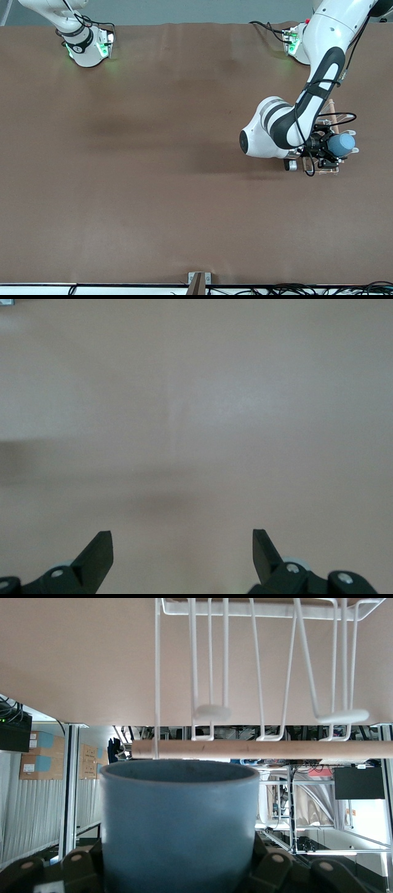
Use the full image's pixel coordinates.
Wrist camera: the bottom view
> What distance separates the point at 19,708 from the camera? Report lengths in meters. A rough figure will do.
0.65 m.
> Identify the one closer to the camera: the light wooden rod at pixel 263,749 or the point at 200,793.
The point at 200,793.
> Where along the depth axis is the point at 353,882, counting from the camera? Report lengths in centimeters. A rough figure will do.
9 cm.
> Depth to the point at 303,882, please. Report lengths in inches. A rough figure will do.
4 in.
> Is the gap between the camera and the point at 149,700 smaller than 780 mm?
Yes.
